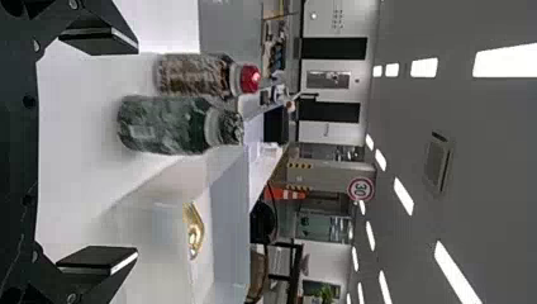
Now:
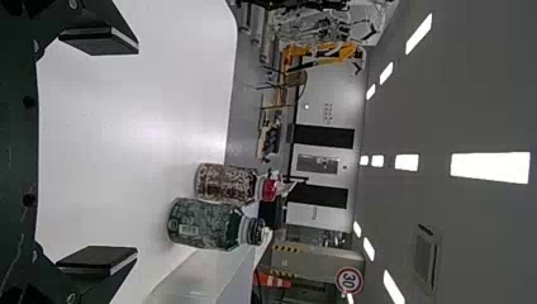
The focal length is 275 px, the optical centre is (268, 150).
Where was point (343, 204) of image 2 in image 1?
[356, 119]
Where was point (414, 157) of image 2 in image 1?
[433, 61]
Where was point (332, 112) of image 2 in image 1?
[342, 19]
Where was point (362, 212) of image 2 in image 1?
[375, 124]
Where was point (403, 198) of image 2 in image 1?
[417, 107]
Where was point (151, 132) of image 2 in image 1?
out of view
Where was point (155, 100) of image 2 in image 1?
out of view
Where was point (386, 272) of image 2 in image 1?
[397, 180]
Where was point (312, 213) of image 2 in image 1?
[323, 130]
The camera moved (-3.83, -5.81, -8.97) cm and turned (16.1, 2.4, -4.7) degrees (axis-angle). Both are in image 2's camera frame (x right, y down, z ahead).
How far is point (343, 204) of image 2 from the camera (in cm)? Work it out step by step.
Same point in image 1: (356, 119)
Lens distortion: small
Corrected for the turn = (356, 119) rotated by (-16.1, -2.4, 4.7) degrees = (343, 204)
Parallax in x = 343 - 343 = 0 px, too small to triangulate
Depth: about 884.5 cm
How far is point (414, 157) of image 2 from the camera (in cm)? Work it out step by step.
Same point in image 1: (433, 61)
Lens distortion: small
Corrected for the turn = (433, 61) rotated by (-16.1, -2.4, 4.7) degrees = (415, 154)
Parallax in y = 154 - 157 = -3 px, too small to triangulate
Depth: about 463.5 cm
